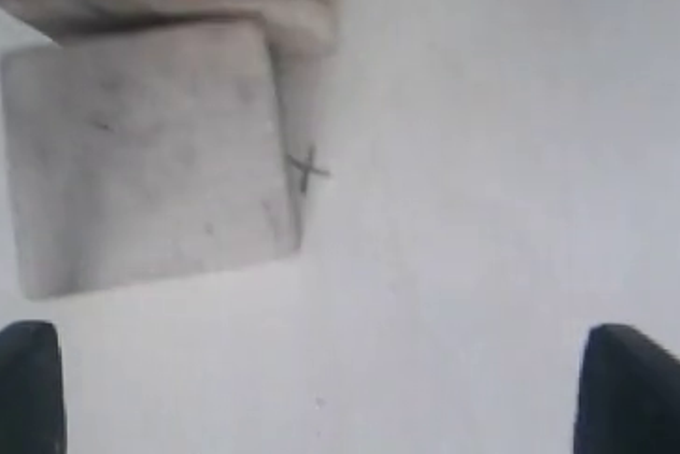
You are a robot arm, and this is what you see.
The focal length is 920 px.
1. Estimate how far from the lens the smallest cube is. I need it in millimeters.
Along the camera's viewing axis, the smallest cube is 135 mm out.
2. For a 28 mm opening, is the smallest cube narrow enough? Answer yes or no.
No
